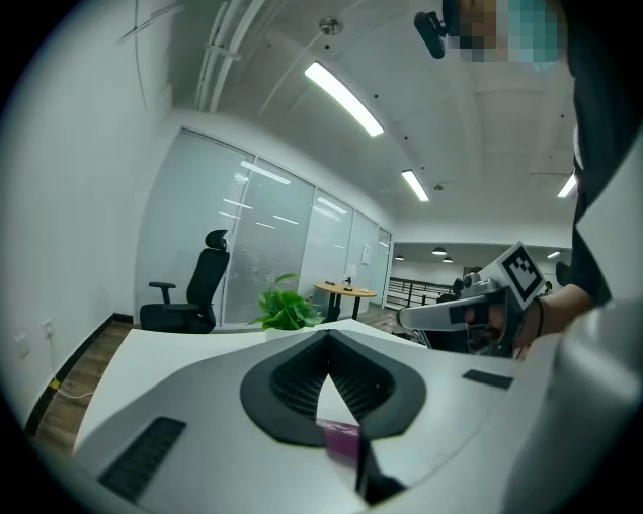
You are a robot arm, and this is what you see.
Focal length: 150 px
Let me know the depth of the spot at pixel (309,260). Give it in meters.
2.523 meters
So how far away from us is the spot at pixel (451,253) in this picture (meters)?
3.821 meters
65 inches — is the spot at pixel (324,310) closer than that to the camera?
no
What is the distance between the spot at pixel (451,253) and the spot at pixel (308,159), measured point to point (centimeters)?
468.7 centimeters
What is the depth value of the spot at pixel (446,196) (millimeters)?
3298 millimeters
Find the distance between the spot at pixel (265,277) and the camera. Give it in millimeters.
2081 millimeters
